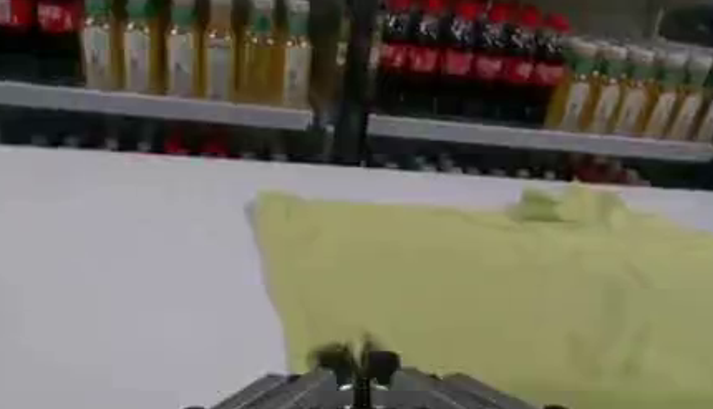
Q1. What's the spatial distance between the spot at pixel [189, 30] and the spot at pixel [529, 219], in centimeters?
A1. Approximately 72.0cm

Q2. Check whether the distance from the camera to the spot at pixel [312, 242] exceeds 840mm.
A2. No

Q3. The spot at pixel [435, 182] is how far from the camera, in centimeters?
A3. Approximately 61.2cm

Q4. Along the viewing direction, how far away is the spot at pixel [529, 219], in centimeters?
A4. Approximately 57.3cm

